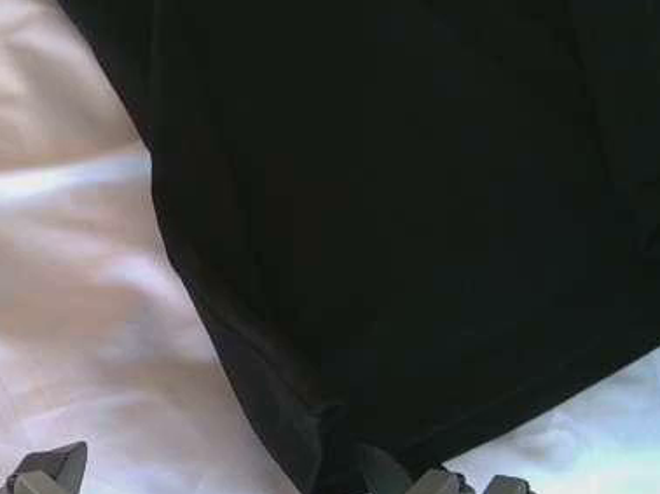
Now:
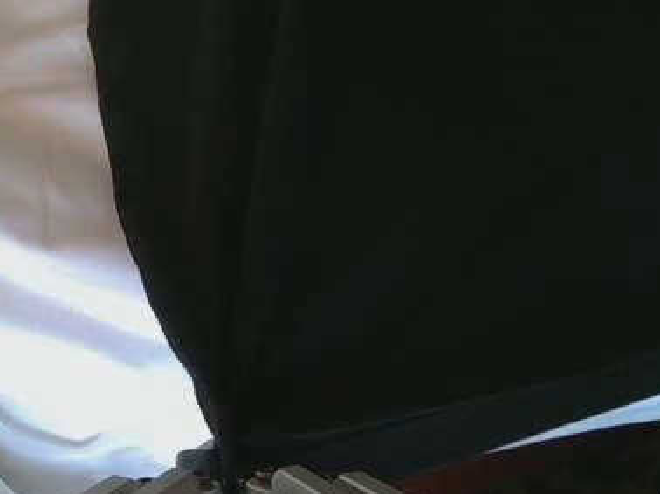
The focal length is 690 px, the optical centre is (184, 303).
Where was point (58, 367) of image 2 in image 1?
out of view
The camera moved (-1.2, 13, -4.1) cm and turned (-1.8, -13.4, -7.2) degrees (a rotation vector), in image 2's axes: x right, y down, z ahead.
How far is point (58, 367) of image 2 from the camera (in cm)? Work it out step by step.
In image 1: out of view, so can't triangulate
Depth ≈ 26.0 cm
